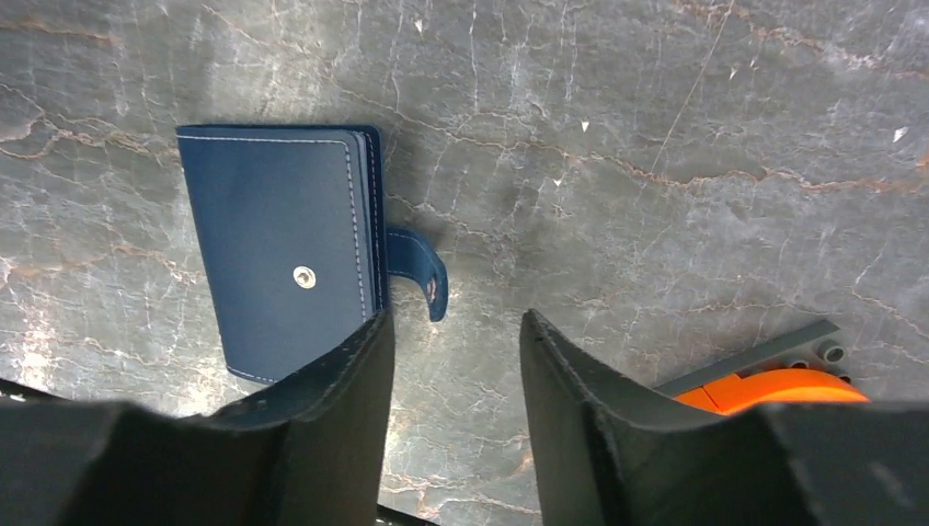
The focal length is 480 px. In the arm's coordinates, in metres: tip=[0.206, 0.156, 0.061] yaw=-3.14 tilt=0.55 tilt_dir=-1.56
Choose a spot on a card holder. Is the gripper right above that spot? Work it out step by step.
Card holder: pixel (279, 263)
Where the gripper would land: (459, 259)
Error right in the picture: about -0.066 m
Error up in the picture: about 0.008 m
Picture right, in the arm's axes = (cos(yaw), sin(yaw)) = (cos(-3.14), sin(-3.14)) = (-1.000, -0.002)
Picture up, in the arm's axes = (-sin(yaw), cos(yaw)) = (0.002, -1.000)
Move = error right * picture right + error up * picture up = -0.066 * (-1.000, -0.002) + 0.008 * (0.002, -1.000) = (0.066, -0.008) m
Goal = tip + move = (0.206, 0.156) + (0.066, -0.008) = (0.272, 0.148) m
Length of the move = sqrt(0.066^2 + (-0.008)^2) = 0.066 m
Lined up (within 0.02 m)? 0.066 >= 0.02, so no
